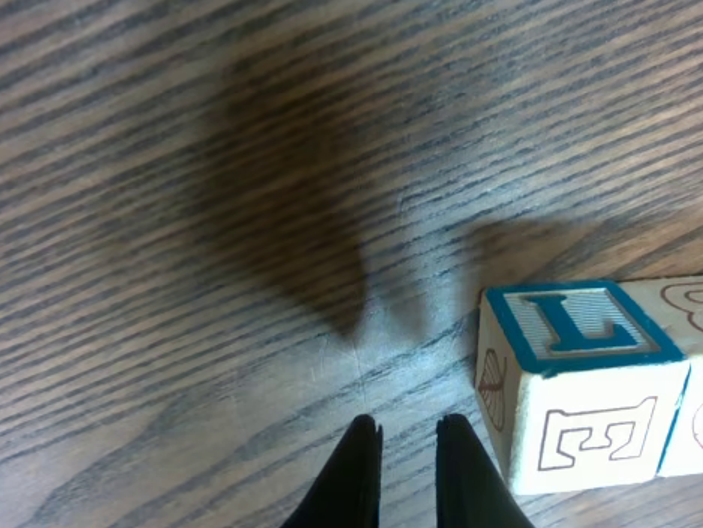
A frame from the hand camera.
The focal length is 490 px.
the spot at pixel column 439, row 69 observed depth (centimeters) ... 8
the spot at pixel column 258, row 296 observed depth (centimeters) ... 10
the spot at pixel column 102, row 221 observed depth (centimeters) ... 10
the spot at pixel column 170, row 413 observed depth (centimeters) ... 12
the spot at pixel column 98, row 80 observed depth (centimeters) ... 9
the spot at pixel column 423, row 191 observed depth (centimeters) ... 9
